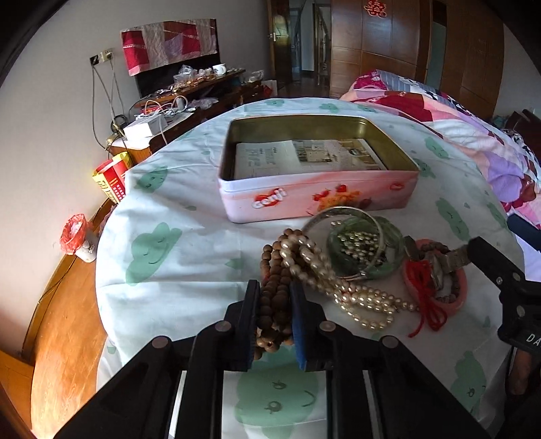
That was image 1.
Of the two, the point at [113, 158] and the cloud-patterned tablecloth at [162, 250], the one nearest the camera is the cloud-patterned tablecloth at [162, 250].
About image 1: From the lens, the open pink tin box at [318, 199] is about 17.9 cm away.
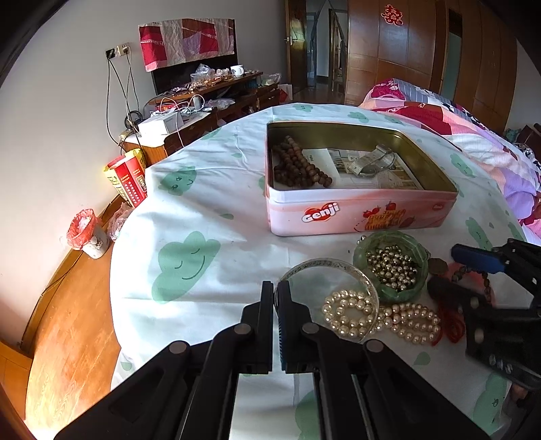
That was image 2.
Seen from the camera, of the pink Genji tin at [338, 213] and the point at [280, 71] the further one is the point at [280, 71].
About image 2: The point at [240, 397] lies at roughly 8.8 cm from the camera.
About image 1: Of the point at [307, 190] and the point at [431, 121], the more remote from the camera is the point at [431, 121].
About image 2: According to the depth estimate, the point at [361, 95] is 232.6 cm from the camera.
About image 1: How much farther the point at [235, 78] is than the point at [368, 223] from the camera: 123.8 cm.
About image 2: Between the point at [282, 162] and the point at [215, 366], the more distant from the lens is the point at [282, 162].
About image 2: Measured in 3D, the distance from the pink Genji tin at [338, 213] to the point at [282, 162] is 10.2 cm.
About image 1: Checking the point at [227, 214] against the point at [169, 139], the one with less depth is the point at [227, 214].
